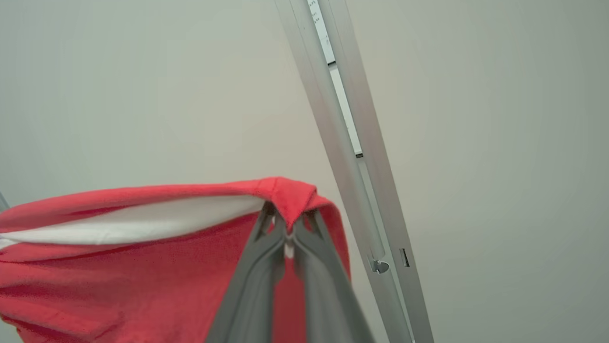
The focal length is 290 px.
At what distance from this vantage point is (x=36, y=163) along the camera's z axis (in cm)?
60.0

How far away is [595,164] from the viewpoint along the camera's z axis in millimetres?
344

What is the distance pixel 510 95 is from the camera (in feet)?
1.14

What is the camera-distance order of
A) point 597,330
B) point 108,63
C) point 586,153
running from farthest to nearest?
1. point 108,63
2. point 597,330
3. point 586,153

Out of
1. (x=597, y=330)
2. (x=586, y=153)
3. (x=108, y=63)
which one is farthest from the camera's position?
(x=108, y=63)

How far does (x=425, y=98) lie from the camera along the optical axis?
37.2 centimetres

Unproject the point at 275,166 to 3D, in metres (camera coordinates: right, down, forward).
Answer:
(-0.045, -0.008, 0.446)

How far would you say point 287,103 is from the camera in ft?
1.36

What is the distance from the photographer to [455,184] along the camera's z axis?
393 millimetres

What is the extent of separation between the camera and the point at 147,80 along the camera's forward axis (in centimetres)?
46.4

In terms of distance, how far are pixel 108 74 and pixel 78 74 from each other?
7.7cm

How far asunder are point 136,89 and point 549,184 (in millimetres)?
616

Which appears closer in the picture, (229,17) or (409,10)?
(409,10)

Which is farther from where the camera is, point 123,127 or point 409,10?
point 123,127

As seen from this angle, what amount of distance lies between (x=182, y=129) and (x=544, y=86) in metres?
0.49

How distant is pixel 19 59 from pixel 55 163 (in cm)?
22.3

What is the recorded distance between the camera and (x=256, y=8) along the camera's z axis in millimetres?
392

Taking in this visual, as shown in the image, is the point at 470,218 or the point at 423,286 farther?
the point at 423,286

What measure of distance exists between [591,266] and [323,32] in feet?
1.49

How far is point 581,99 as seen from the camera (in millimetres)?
329

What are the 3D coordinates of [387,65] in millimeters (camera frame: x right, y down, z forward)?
(104, -133, 372)

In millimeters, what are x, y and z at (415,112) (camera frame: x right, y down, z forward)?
(141, -75, 380)

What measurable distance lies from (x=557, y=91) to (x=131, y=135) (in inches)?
24.58
